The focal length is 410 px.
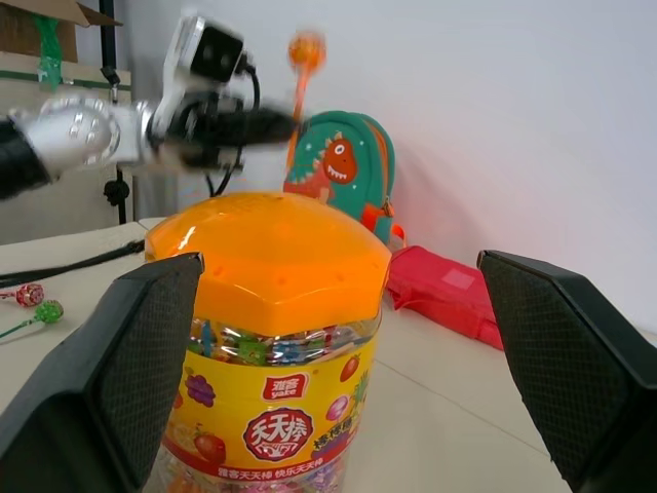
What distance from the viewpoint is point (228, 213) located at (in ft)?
0.701

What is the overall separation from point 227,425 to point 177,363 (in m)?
0.140

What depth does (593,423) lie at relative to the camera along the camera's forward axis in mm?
62

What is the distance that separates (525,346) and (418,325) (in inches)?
18.39

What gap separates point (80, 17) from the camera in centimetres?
104.3

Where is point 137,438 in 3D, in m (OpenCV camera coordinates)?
(-0.031, 0.033, 0.067)

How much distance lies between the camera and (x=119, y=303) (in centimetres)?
6.9

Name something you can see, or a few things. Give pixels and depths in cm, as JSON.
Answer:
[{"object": "red lollipop", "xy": [29, 295], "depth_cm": 44.4}, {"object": "green lollipop", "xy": [48, 310], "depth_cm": 43.4}]

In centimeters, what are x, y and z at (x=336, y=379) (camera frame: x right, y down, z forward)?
(0.7, 6.9, 20.7)

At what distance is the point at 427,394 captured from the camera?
0.400m

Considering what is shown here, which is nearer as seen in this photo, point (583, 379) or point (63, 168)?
point (583, 379)

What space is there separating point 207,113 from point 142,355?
26.6 cm

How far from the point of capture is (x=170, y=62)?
0.316m

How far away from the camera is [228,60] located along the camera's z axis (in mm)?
316

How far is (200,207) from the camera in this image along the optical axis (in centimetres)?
22.6

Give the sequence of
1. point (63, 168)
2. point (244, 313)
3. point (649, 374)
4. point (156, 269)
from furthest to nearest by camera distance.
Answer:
1. point (63, 168)
2. point (244, 313)
3. point (156, 269)
4. point (649, 374)

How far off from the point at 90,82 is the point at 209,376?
1218mm

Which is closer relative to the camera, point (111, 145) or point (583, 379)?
point (583, 379)
